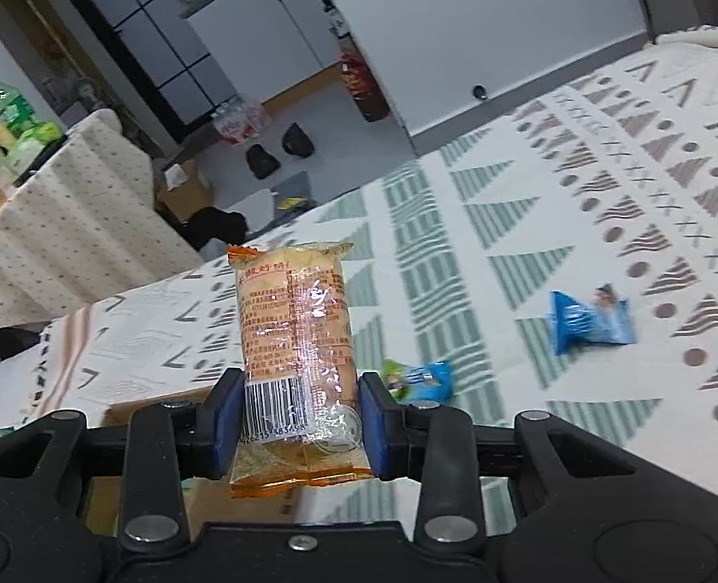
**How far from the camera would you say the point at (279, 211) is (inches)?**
67.7 in

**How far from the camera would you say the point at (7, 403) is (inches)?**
28.0 in

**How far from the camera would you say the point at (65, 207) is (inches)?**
31.8 in

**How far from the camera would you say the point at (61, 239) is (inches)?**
32.3 in

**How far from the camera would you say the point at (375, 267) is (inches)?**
20.0 in

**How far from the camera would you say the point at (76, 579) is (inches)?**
1.7 in

